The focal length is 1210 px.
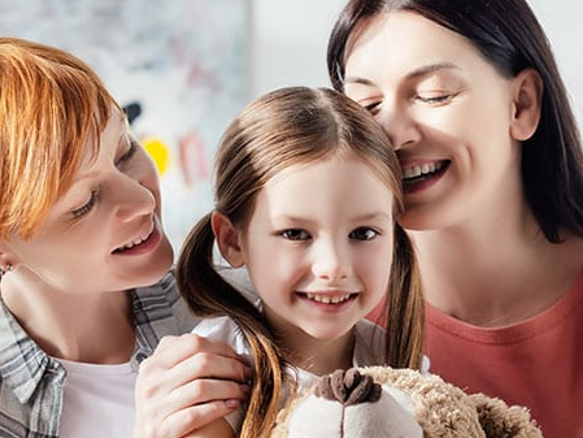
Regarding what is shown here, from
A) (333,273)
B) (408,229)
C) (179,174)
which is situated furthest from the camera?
(179,174)

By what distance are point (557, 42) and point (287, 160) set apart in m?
2.66

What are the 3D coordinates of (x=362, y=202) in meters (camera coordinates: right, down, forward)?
(0.07, -0.02, 1.24)

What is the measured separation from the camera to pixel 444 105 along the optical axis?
1454 mm

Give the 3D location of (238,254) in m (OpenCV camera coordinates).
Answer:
(-0.06, 0.04, 1.34)

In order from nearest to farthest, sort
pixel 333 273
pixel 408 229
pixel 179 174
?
1. pixel 333 273
2. pixel 408 229
3. pixel 179 174

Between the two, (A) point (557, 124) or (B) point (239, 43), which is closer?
(A) point (557, 124)

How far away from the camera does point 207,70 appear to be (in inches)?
142

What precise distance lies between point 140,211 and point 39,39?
2.33 m

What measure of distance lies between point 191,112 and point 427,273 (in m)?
2.01

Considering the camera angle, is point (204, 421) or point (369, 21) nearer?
point (204, 421)

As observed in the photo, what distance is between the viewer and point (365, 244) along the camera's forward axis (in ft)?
4.09

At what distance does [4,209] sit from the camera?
1306mm

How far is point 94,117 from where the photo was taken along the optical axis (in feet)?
4.46

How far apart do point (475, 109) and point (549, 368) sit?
1.17 feet

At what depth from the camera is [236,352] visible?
1.32m

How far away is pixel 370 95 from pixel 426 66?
78 millimetres

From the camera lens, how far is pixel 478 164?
1486 mm

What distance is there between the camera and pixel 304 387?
117 cm

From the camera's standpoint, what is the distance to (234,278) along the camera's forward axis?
1584mm

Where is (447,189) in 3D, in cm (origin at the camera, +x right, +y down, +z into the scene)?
(19, -4, 148)

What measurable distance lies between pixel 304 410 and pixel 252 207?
323mm

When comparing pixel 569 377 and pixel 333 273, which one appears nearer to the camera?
pixel 333 273
